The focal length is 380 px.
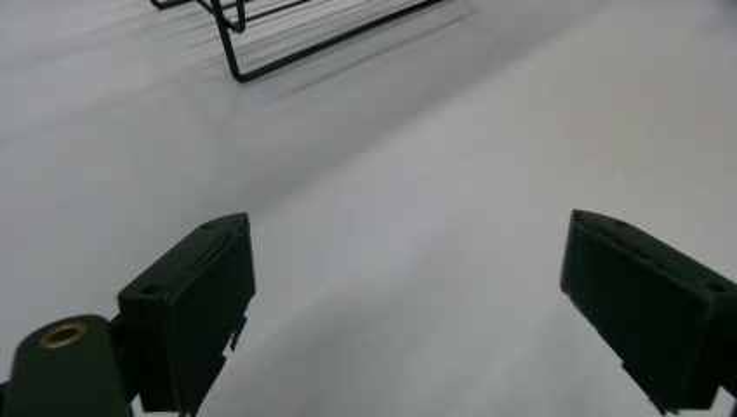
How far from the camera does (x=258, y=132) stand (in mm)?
190

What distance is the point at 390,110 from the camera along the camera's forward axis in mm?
207

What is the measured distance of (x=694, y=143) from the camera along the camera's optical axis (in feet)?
0.669

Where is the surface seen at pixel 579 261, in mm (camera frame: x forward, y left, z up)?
(86, -48, -12)

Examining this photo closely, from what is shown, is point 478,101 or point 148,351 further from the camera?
point 478,101

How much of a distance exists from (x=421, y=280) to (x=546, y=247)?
2.25 inches

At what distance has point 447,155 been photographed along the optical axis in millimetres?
188

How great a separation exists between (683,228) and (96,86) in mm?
303

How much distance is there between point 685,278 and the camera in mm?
64

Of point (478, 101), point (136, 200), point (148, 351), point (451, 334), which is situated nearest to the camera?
point (148, 351)

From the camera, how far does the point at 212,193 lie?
0.165 meters

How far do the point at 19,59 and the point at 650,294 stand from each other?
30.8 cm

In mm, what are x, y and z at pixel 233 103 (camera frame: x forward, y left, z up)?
(203, 73, 57)

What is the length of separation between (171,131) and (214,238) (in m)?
0.136

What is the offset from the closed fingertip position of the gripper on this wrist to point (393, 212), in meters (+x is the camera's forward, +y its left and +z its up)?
(0.051, -0.001, 0.006)

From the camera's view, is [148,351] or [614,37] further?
[614,37]

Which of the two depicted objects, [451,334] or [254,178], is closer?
[451,334]

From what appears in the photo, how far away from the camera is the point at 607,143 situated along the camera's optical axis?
20.0 cm

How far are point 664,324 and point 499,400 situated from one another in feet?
0.228

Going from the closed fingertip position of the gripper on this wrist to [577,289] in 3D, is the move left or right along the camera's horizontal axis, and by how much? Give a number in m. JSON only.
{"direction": "right", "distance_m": 0.040}

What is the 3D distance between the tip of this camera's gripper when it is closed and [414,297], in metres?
0.039

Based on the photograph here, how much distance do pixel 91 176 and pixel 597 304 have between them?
0.197 m

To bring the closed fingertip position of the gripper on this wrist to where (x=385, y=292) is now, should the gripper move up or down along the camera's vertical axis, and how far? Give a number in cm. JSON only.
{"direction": "down", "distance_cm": 2.4}

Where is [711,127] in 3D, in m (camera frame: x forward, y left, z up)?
(0.213, -0.195, 0.046)

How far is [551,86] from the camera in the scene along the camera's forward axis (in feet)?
0.752

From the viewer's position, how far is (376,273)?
14.7 centimetres

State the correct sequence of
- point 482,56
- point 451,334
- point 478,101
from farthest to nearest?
point 482,56, point 478,101, point 451,334
